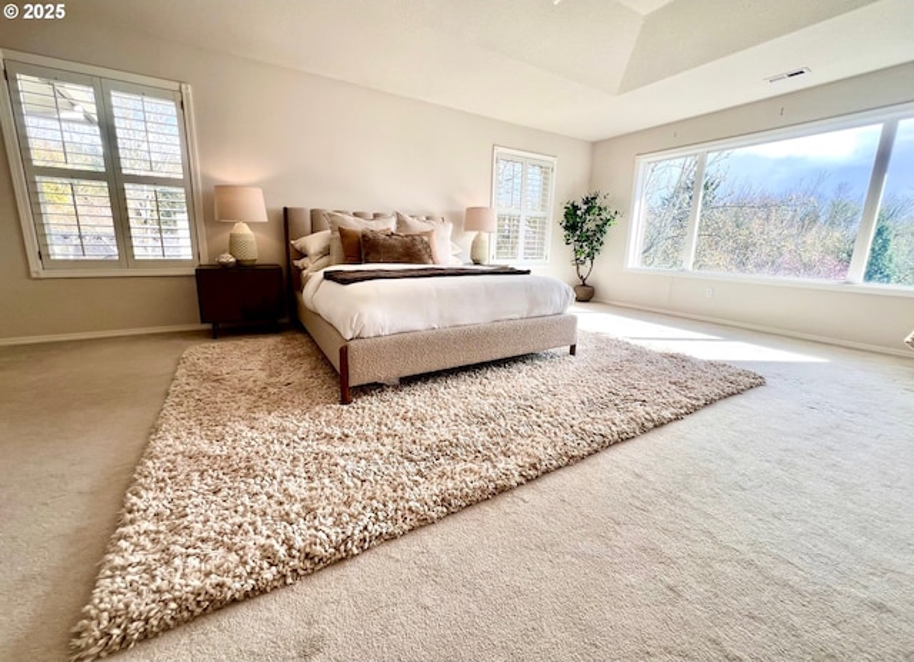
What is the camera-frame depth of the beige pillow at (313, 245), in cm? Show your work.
Edge pixels: (290, 245), (331, 234)
True size parallel to the image plane ≈ 37.9 cm
Size in pixels = √((331 − 290)² + (245 − 234)²) = 42 px
Focal length ≈ 370 px
Distance = focal length × true size / size in pixels = 370 × 37.9 / 42 = 333.9 cm
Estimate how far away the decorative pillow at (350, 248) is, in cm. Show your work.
Edge pixels: (350, 228), (350, 264)
True size parallel to the image plane ≈ 31.3 cm
Size in pixels = 264 − 228 = 36 px
Distance = focal length × true size / size in pixels = 370 × 31.3 / 36 = 321.7 cm
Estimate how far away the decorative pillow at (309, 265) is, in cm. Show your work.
Edge pixels: (293, 265), (330, 261)
True size parallel to the image plane ≈ 33.3 cm
Size in pixels = √((330 − 293)² + (265 − 261)²) = 37 px
Distance = focal length × true size / size in pixels = 370 × 33.3 / 37 = 333.0 cm
